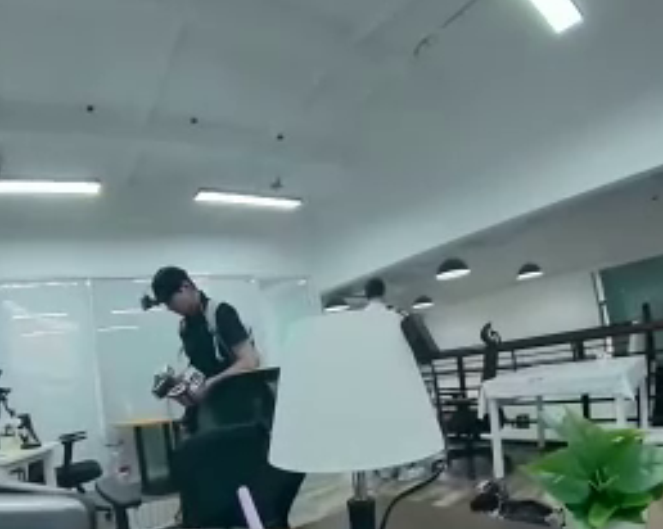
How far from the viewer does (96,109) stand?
333.0 centimetres

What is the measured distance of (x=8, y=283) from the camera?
3.281 meters

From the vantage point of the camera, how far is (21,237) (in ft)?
11.521

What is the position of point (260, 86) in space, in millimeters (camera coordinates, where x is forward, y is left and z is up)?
(3773, 633, 1782)

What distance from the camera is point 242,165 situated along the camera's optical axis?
4.810 meters

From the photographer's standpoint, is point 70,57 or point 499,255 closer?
point 70,57

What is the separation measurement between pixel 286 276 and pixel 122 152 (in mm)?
2747

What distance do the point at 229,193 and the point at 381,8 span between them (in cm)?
211.7

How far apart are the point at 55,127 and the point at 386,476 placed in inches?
172.83

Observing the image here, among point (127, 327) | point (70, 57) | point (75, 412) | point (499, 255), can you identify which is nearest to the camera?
point (70, 57)

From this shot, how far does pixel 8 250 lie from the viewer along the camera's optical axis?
3.378 metres

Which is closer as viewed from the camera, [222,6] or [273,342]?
[222,6]

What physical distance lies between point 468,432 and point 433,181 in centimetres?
264.8

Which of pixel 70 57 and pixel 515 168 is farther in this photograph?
pixel 515 168

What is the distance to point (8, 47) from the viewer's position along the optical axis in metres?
2.302

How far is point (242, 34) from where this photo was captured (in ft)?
10.165

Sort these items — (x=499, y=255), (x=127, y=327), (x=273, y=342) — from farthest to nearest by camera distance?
(x=499, y=255)
(x=273, y=342)
(x=127, y=327)

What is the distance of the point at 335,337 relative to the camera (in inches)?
16.65

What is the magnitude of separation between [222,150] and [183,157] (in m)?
0.493

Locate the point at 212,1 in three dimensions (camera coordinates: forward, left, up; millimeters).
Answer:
(2696, 793, 2039)

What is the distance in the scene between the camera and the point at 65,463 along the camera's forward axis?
2.261 m

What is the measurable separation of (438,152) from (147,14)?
309.8 centimetres

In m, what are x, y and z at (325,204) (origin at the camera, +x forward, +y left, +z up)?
(5.762, 0.082, 0.876)
